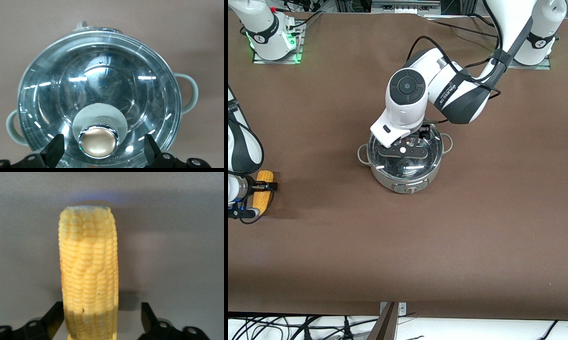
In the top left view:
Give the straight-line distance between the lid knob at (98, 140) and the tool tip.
0.8 in
